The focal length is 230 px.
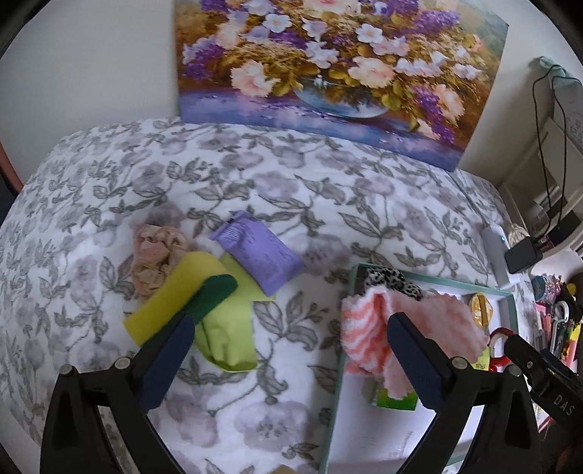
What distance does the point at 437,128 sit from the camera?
1.158 feet

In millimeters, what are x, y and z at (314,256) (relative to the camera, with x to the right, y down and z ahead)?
(27, 23, 272)

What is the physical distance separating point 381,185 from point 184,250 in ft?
0.992

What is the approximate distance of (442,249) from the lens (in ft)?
0.980

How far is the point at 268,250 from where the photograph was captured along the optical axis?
0.242 meters

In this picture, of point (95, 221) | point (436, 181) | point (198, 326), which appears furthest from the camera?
point (436, 181)

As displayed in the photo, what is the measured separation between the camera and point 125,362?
0.201 feet

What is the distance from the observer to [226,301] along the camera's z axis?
21.5cm

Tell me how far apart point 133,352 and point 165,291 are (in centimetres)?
12.1

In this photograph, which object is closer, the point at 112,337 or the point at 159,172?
the point at 112,337

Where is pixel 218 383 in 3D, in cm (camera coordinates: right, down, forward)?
(-7.1, 14.3, 18.5)

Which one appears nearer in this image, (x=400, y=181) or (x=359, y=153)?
(x=400, y=181)

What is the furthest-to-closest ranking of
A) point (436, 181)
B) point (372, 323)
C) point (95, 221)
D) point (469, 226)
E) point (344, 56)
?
point (436, 181) > point (469, 226) > point (344, 56) > point (95, 221) > point (372, 323)

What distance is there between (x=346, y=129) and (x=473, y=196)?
314 millimetres

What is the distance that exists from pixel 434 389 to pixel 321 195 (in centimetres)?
28.5

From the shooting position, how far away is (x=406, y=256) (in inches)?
11.24

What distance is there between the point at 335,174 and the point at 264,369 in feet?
0.953

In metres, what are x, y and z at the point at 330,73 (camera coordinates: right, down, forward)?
(0.067, -0.280, 0.322)

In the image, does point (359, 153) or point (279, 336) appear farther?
point (359, 153)

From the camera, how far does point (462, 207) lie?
356 mm

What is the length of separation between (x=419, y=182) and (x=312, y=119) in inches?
9.07

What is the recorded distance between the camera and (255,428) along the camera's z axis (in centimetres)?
16.4

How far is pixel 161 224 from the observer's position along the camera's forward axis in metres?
0.274
